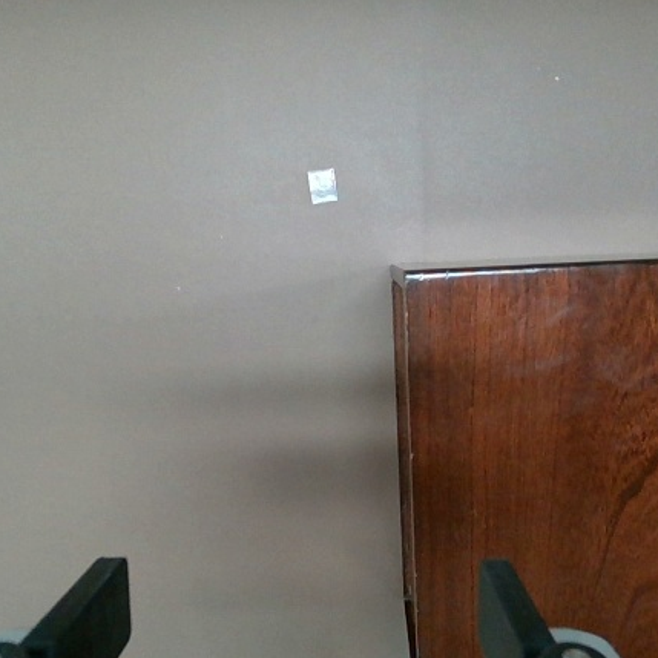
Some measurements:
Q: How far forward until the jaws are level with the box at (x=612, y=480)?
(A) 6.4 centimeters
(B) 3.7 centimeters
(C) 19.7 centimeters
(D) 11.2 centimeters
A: C
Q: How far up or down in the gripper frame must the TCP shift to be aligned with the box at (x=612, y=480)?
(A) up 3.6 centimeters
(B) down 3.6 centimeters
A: B
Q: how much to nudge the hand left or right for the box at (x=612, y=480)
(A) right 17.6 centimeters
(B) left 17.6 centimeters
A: A
